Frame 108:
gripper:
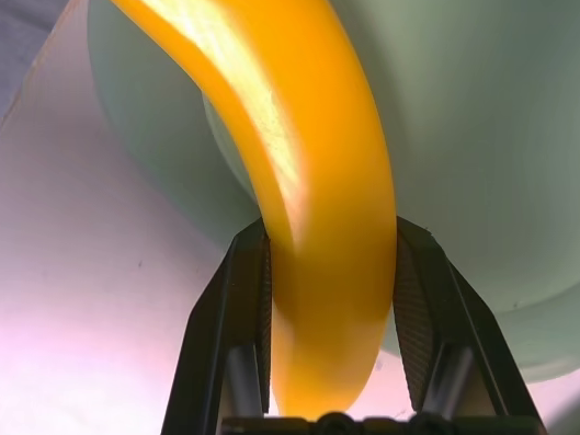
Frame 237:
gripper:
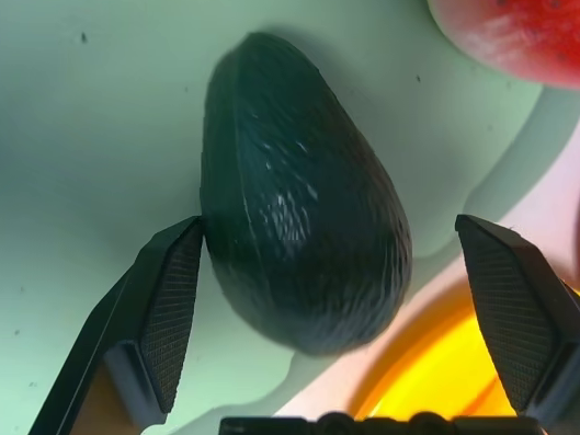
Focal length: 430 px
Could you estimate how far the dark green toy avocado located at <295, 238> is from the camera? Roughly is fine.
108mm.
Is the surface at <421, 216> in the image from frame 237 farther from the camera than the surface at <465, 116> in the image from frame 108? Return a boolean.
True
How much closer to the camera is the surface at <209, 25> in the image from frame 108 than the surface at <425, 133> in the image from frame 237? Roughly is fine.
70mm.
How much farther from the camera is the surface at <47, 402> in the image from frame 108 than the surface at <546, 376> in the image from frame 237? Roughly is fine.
66mm.
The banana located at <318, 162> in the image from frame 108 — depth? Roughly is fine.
97mm.
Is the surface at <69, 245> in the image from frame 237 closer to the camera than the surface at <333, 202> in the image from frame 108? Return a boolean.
False
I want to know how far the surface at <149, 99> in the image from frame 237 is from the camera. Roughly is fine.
121mm.
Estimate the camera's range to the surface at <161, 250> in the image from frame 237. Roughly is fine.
104mm.
